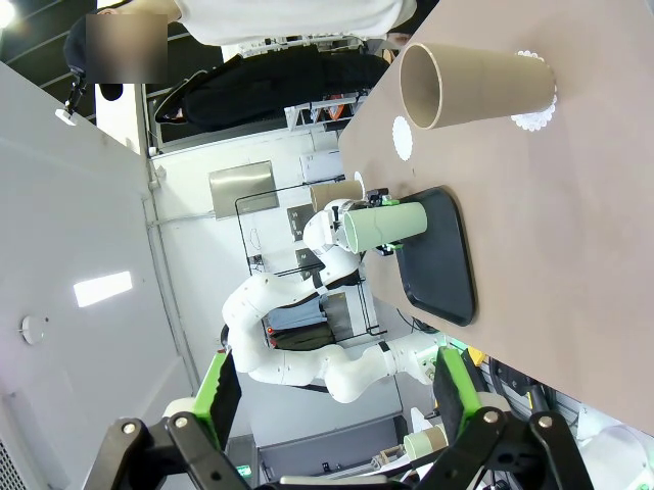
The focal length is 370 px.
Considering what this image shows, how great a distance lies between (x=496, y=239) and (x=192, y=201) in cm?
426.8

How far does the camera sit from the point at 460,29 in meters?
0.443

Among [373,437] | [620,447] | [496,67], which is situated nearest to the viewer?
[496,67]

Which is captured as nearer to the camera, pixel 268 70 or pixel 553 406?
pixel 553 406

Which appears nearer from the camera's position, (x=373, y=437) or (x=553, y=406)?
(x=553, y=406)

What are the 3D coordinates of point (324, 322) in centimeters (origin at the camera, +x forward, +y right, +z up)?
(423.5, -6.4, -80.2)

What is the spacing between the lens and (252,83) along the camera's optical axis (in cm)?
218.8

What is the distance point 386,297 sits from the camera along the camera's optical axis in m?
1.155

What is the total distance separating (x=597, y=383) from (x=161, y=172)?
15.555ft

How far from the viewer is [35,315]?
170.5 centimetres

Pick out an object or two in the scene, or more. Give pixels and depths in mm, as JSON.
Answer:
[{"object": "sideways-looking brown cup", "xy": [474, 84], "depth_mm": 286}]

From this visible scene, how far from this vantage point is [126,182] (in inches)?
139.35

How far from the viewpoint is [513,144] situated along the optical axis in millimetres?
421

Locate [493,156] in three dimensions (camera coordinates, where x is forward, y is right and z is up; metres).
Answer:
(0.472, 0.229, 0.135)

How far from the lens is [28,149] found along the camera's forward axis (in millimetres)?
1801

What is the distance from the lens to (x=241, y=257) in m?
4.352

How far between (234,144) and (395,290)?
3.765m

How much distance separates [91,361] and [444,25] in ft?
9.308
